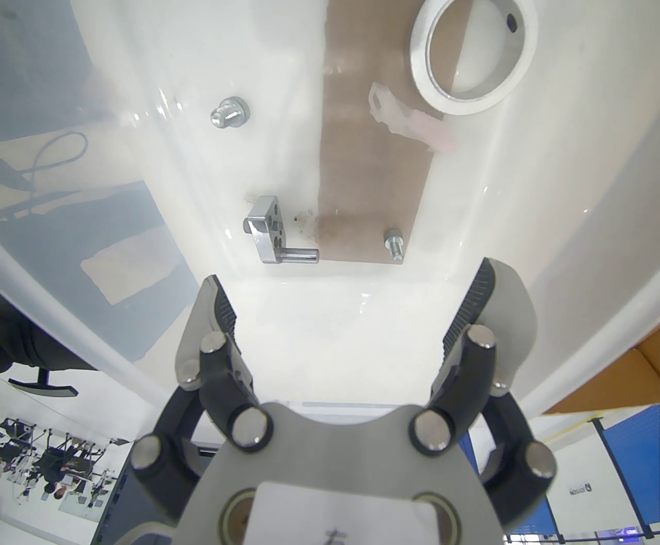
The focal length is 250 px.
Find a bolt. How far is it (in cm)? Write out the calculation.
Location: (231, 114)
Edges: (228, 97), (231, 127)
Size in pixels = sqrt((231 - 228)^2 + (127 - 97)^2) = 30 px
Real size: about 1.4 cm
Depth = focal length * real size / size in pixels = 250 * 1.4 / 30 = 11.7 cm
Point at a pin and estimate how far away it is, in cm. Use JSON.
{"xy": [274, 238], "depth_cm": 14.6}
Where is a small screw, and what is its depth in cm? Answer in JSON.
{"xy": [394, 242], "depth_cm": 16.0}
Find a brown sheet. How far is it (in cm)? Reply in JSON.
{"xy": [370, 170], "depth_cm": 13.7}
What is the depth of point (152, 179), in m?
0.14
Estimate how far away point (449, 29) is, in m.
0.10
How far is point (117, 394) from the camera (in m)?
2.43
